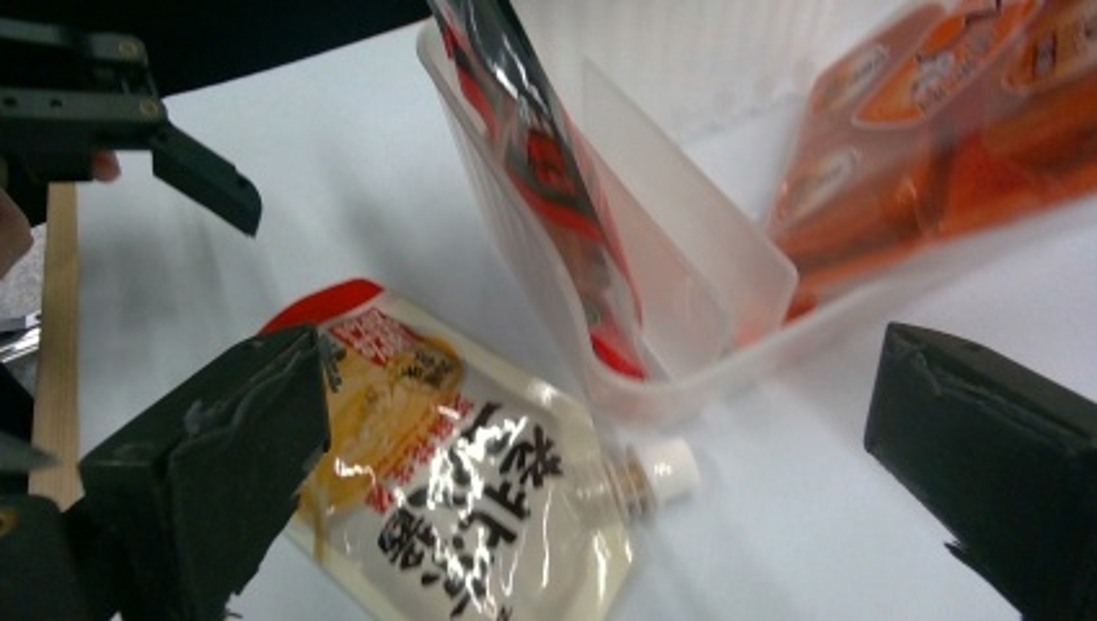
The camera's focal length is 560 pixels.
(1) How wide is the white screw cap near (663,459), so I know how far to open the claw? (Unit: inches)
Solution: 0.6 in.
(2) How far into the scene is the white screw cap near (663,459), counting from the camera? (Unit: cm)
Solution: 17.4 cm.
